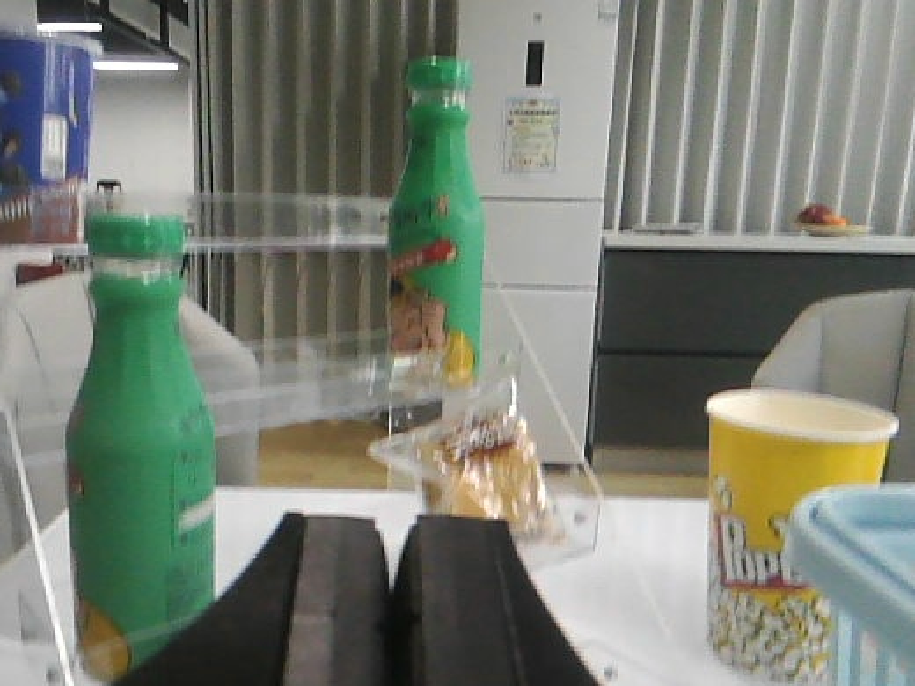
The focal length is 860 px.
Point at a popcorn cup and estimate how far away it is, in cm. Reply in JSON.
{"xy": [783, 445], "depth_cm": 56.0}
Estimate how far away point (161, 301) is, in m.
0.379
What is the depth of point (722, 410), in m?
0.612
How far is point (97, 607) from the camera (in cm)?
39.3
